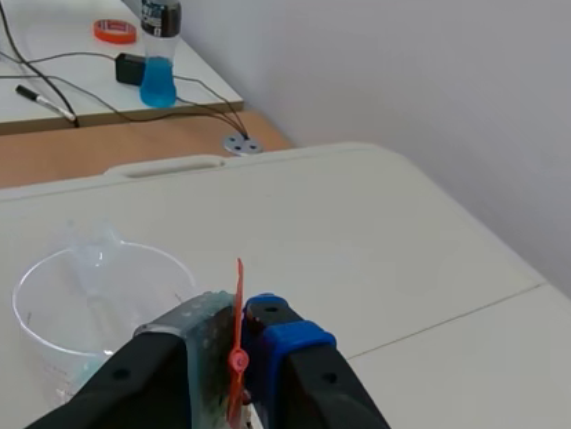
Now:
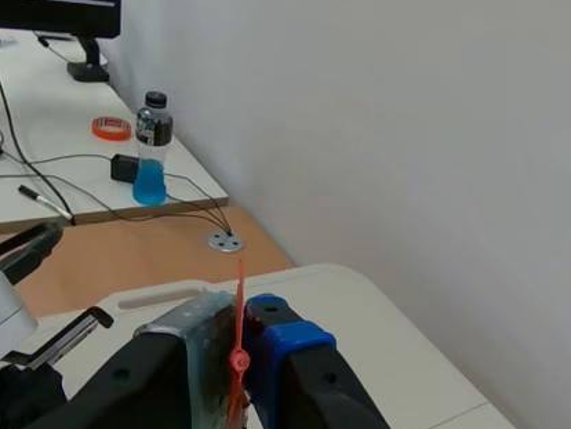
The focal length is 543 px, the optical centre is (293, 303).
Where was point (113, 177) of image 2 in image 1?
[119, 79]
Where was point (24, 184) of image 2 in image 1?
[22, 84]
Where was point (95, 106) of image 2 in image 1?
[97, 9]
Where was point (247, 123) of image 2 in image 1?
[262, 13]
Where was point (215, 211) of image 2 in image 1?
[230, 115]
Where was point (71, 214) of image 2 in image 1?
[74, 115]
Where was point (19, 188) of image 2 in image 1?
[17, 88]
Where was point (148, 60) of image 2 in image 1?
out of view
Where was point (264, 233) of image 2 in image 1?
[282, 138]
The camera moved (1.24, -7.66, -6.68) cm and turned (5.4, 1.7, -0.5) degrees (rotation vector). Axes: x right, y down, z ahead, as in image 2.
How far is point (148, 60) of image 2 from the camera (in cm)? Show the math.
Same point in image 1: out of view, so can't triangulate
Estimated depth ≈ 145.2 cm
